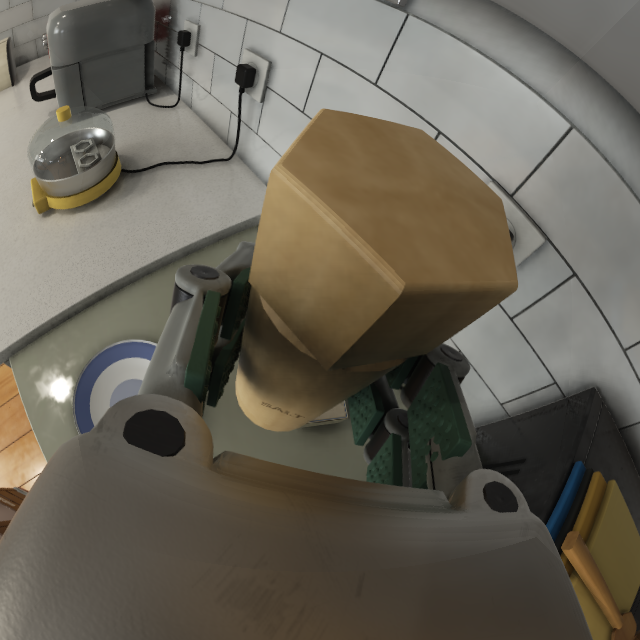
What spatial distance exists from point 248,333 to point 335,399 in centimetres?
3.5

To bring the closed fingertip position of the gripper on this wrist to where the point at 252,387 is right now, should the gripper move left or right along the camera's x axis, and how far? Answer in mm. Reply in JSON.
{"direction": "left", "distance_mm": 23}

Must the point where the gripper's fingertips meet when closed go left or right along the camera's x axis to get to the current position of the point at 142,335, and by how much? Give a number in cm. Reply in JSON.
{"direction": "left", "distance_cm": 25.5}

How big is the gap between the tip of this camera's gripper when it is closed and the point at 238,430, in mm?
326

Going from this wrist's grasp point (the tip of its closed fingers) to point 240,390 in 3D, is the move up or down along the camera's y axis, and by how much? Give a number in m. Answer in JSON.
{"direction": "down", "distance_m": 0.028}

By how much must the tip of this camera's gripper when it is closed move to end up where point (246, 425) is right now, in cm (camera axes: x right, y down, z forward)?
(-9.5, 13.6, 28.1)

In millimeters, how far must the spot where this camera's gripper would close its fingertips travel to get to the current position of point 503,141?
287

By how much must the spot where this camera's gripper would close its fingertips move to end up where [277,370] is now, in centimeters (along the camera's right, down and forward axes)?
(-0.8, 0.8, -3.9)

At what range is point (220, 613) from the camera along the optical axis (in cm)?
1.8

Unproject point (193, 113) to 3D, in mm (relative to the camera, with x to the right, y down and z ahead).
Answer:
(-324, -529, 660)

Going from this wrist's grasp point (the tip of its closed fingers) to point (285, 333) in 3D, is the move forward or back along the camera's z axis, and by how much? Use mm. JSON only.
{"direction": "back", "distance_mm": 56}

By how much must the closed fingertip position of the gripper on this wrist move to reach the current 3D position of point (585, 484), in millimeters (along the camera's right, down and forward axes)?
(237, 138, 58)

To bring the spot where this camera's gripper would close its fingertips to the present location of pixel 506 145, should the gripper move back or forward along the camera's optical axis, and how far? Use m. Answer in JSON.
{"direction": "forward", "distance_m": 0.119}

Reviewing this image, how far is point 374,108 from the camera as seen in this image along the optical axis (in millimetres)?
336

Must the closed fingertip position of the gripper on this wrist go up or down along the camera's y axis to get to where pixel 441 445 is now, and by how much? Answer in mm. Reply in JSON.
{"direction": "down", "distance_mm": 21}

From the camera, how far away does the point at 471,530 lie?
3.5 cm

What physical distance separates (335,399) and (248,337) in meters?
0.03

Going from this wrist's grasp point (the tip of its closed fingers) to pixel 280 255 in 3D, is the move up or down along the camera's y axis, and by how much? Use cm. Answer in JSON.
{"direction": "up", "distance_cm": 1.9}

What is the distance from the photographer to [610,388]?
260mm

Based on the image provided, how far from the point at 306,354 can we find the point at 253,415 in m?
0.10
